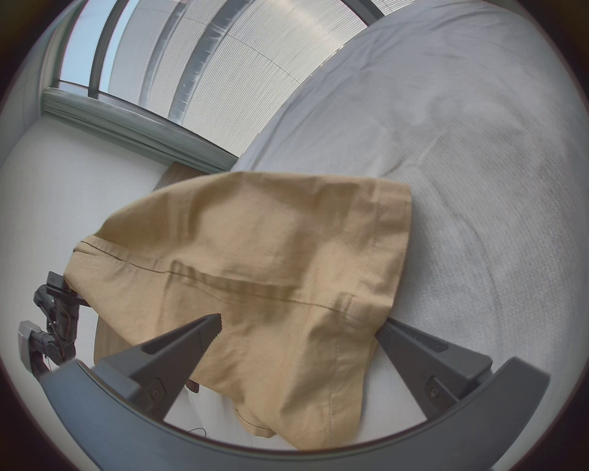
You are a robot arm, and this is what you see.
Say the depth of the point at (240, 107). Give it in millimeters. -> ~883mm.
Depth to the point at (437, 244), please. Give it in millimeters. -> ~75mm.
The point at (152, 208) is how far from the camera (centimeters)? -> ~14.6cm.
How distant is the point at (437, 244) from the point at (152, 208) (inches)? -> ~10.4in.
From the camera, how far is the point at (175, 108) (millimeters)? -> ~806mm.
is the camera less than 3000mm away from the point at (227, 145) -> Yes.
